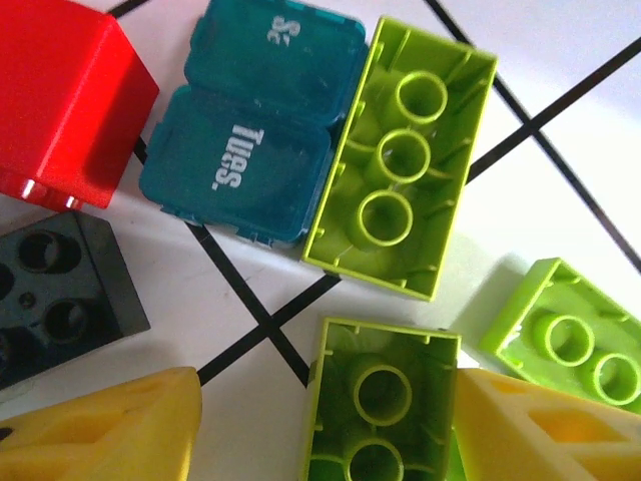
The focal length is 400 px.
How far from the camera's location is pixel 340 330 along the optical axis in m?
0.10

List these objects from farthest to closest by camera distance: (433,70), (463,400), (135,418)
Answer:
(433,70) > (463,400) > (135,418)

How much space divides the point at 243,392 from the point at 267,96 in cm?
7.6

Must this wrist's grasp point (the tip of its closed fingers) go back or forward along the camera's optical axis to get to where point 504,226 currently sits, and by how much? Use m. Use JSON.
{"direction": "forward", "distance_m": 0.023}

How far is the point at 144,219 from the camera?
4.30 inches

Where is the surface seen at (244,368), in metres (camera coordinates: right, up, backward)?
(-0.020, -0.034, -0.106)

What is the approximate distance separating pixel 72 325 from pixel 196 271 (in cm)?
3.2

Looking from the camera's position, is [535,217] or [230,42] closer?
[230,42]

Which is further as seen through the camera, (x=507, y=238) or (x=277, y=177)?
(x=507, y=238)

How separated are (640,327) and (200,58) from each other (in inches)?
5.17

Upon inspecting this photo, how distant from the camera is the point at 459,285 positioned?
113mm

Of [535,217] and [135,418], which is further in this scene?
[535,217]

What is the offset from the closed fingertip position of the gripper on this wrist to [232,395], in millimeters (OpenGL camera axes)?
(-24, -7, -12)

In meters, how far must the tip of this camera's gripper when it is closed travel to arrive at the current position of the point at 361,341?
0.02

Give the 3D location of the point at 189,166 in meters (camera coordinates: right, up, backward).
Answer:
(-0.029, 0.017, -0.089)

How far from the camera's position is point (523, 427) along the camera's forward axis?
0.213ft

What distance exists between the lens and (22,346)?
83 millimetres

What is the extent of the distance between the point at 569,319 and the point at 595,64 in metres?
0.08

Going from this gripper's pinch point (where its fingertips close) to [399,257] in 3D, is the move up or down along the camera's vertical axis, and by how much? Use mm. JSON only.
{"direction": "up", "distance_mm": 30}

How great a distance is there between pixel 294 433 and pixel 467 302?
0.196ft

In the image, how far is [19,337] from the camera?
0.08 meters

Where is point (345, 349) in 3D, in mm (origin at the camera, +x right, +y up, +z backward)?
(7, -28, -104)

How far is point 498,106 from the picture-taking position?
0.397ft

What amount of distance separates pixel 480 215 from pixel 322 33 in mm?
67

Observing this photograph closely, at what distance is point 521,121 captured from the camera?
0.12 metres

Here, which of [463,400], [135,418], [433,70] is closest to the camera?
[135,418]

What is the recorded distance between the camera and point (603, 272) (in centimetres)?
11.7
